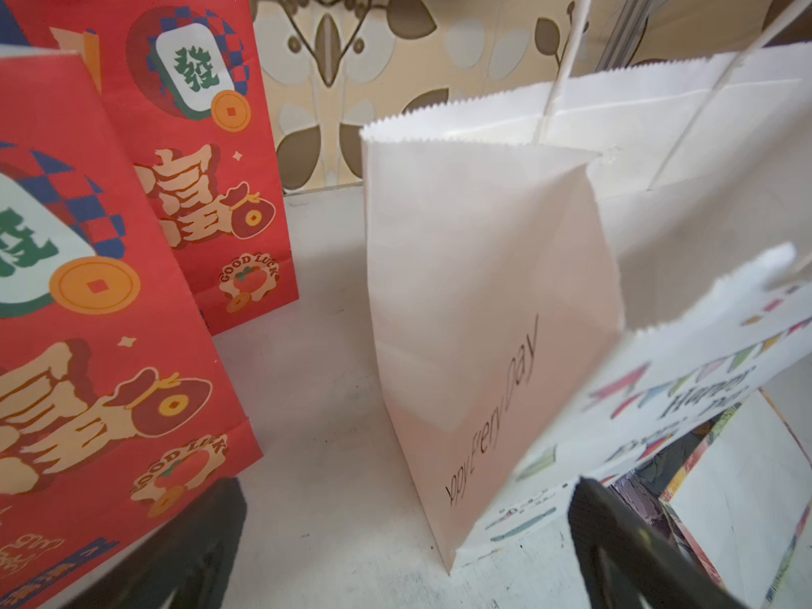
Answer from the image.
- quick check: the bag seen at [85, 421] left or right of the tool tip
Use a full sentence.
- The bag seen at [85, 421] lies to the gripper's left.
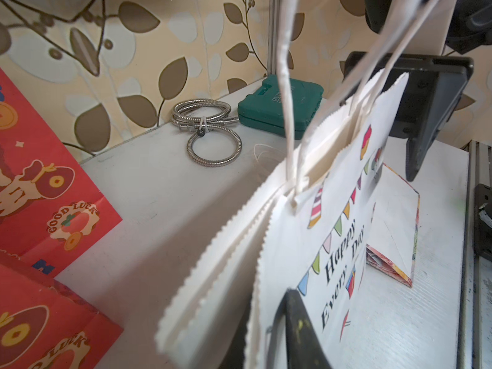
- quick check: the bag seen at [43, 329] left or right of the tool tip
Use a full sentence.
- The bag seen at [43, 329] lies to the gripper's left.
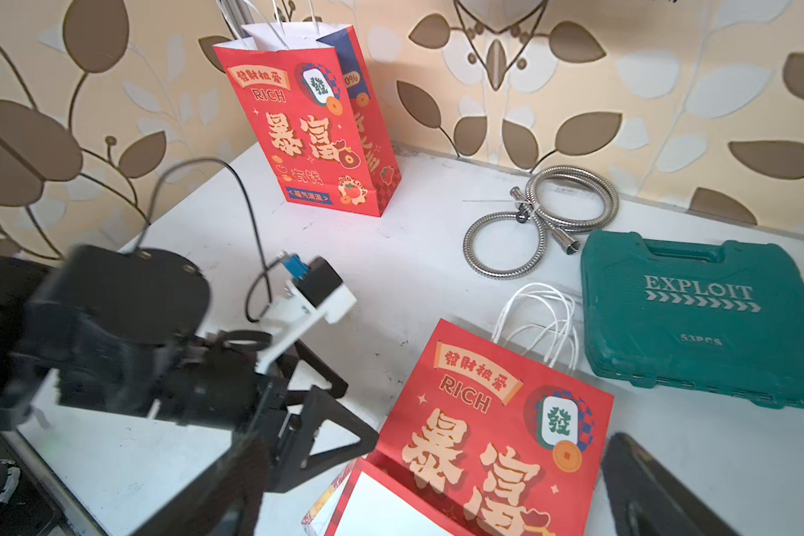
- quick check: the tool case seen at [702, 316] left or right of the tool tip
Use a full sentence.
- The tool case seen at [702, 316] lies to the gripper's right.
